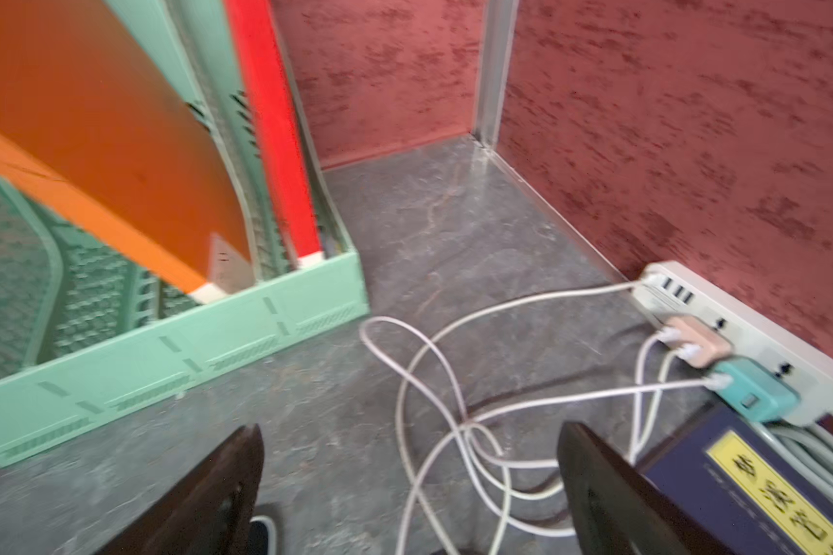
Relative to the end effector, the plug at column 756, row 393 falls on the right.
The approach depth from the fingertips to the plug at column 756, row 393 is about 120 millimeters.
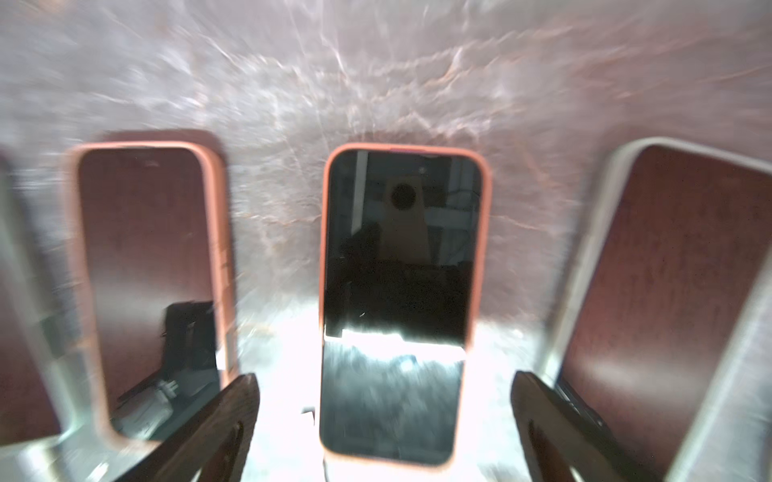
Relative to the end effector, the phone at column 405, row 205 falls on the right.
The approach depth from the fingertips to the phone at column 405, row 205 is about 57 millimeters.
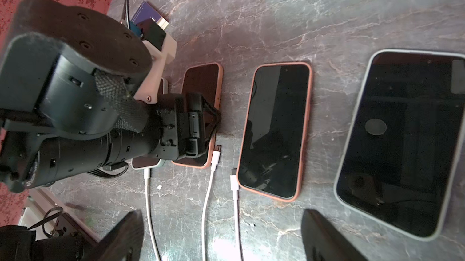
Relative to the end effector, the phone at column 400, row 158 falls on the right.
The approach depth from the fingertips to the phone at column 400, row 158 is about 82 millimeters.
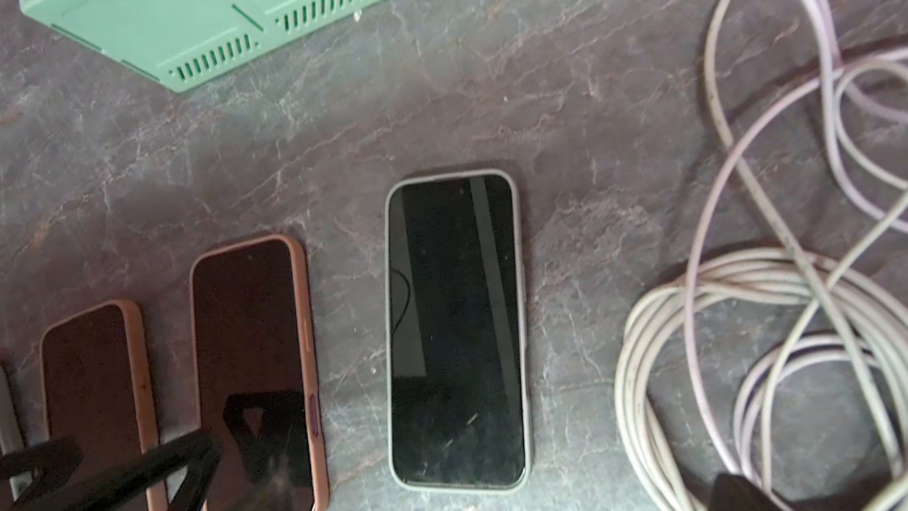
Relative to the end effector, the phone at column 455, row 281 falls on the left.
The approach depth from the fingertips to the phone at column 455, row 281 is about 145 millimeters.
